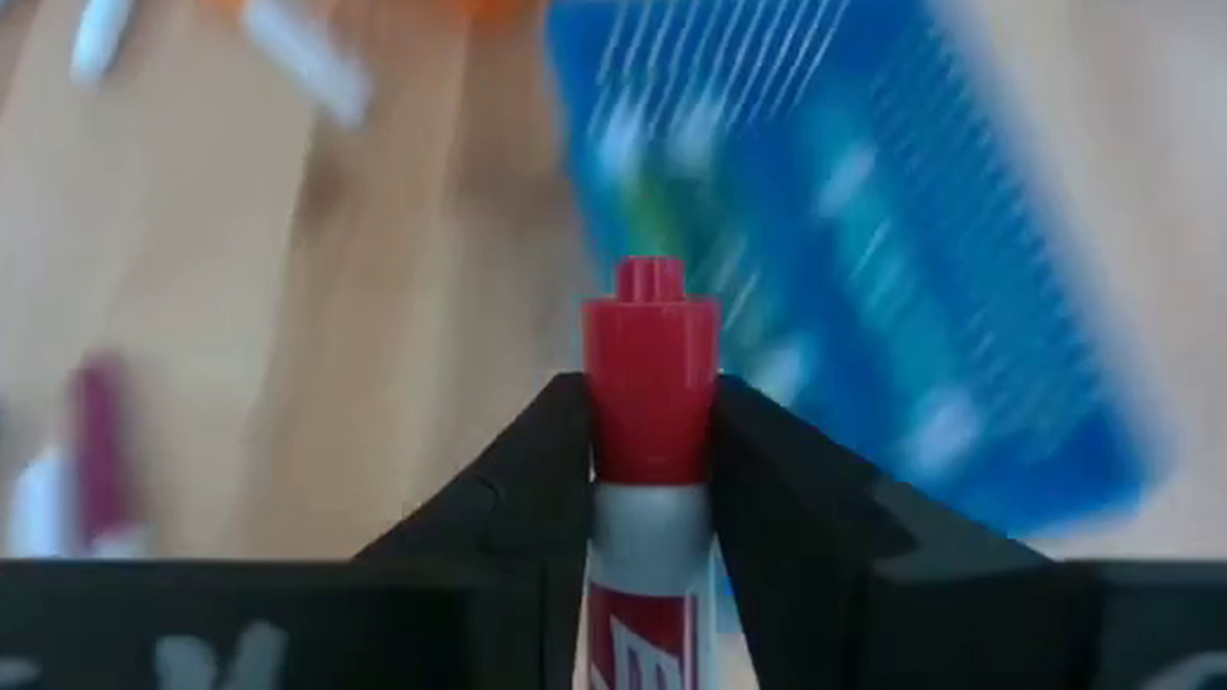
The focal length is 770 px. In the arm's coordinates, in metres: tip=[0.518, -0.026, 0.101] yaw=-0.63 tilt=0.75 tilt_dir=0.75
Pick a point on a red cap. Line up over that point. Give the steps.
Red cap: pixel (648, 350)
Where the gripper would land: (651, 400)
Offset right in the picture: about -0.005 m
Offset up in the picture: about 0.003 m
Picture right, in the arm's axes = (cos(yaw), sin(yaw)) = (cos(-0.63), sin(-0.63)) = (0.808, -0.589)
Picture up, in the arm's axes = (-sin(yaw), cos(yaw)) = (0.589, 0.808)
Move = offset right * picture right + offset up * picture up = -0.005 * (0.808, -0.589) + 0.003 * (0.589, 0.808) = (-0.002, 0.005) m
Goal = tip + move = (0.518, -0.026) + (-0.002, 0.005) = (0.516, -0.021) m
Length of the move = sqrt((-0.002)^2 + 0.005^2) = 0.005 m
Lined up before moving (within 0.02 m)? 0.005 < 0.02, so yes
